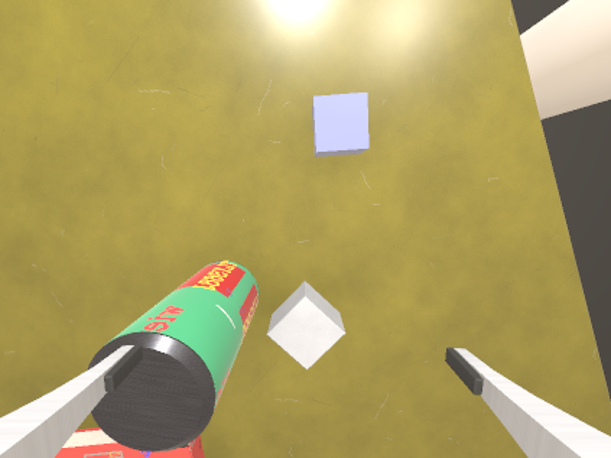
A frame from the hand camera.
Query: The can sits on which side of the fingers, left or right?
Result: Left.
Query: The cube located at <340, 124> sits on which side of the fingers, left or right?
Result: Right.
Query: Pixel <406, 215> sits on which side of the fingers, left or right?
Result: Right.
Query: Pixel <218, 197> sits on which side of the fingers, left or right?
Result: Left.
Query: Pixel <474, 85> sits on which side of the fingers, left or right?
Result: Right.
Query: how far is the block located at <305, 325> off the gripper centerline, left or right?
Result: Right 0.007 m.
